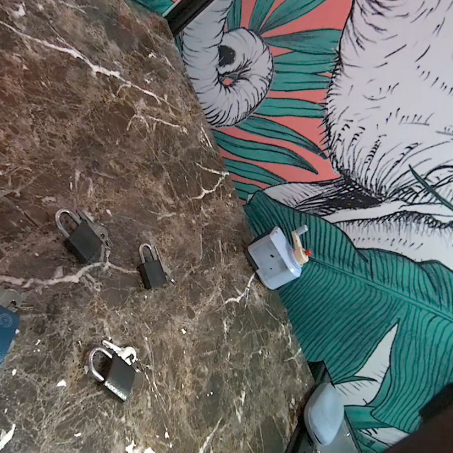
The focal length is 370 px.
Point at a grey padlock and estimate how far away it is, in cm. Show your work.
Location: (119, 380)
Endpoints: (89, 351), (133, 387)
Apparent size = √((133 − 89)² + (387 − 351)²) = 57 px
Actual size ≈ 5.0 cm
Distance from the camera = focal length × actual size / apparent size = 370 × 5.0 / 57 = 32.5 cm
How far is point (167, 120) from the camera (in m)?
0.58
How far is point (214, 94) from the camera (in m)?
0.77
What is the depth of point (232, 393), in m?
0.48
